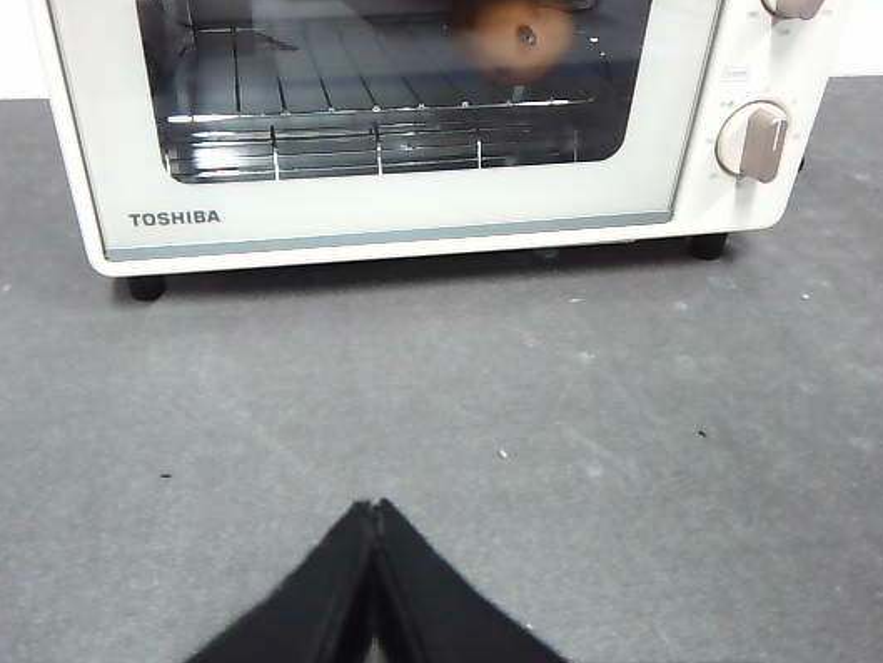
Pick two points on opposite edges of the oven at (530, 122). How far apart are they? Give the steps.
Actual size ≈ 35.6 cm
Edge pixels: (55, 122), (813, 122)
Apparent size = 813 − 55 = 758 px
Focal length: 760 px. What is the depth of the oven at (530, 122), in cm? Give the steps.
Depth = focal length × actual size / apparent size = 760 × 35.6 / 758 = 35.7 cm
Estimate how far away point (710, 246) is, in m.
0.430
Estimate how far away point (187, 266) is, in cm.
37.1
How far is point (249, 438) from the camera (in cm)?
31.0
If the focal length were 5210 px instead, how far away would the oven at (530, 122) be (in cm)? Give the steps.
Depth = focal length × actual size / apparent size = 5210 × 35.6 / 758 = 244.7 cm
